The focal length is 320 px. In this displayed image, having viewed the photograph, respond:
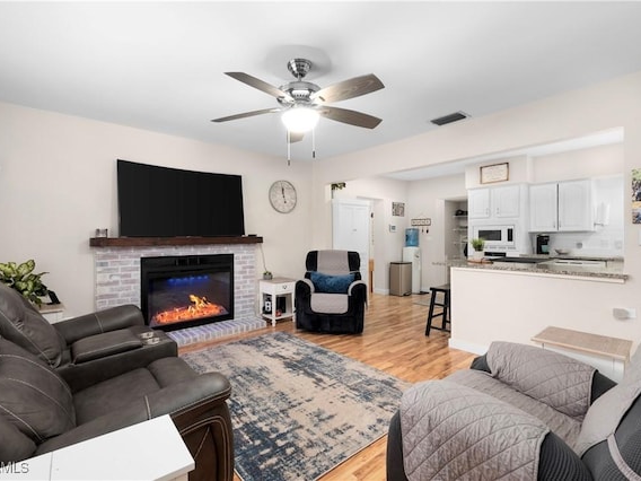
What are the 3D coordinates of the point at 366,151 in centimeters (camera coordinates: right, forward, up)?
(63, 450, 123)

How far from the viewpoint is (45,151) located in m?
3.09

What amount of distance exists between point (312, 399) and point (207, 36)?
2.56 metres

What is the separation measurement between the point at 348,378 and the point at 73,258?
300 cm

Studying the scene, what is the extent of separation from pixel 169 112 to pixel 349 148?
231cm

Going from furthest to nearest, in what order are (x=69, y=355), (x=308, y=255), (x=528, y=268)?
1. (x=308, y=255)
2. (x=528, y=268)
3. (x=69, y=355)

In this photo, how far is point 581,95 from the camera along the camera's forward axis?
2.69 meters

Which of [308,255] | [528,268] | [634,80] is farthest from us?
[308,255]

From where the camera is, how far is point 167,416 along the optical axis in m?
1.01

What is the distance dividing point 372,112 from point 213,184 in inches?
87.7

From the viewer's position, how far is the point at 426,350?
138 inches

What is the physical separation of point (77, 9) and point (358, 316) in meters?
3.63

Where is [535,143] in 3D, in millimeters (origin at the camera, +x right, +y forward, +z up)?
(1947, 2991, 876)

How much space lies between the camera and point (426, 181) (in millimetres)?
7110

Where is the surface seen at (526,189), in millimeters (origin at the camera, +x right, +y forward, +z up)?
(3167, 5072, 792)

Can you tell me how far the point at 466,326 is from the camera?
3534 millimetres

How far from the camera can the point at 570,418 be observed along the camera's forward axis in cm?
151

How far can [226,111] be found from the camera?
10.0ft

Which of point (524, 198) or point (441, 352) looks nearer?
point (441, 352)

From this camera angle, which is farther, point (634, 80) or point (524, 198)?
point (524, 198)

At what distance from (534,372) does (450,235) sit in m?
5.67

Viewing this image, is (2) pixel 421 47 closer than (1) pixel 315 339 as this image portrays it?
Yes

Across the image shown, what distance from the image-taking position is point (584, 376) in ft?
5.14
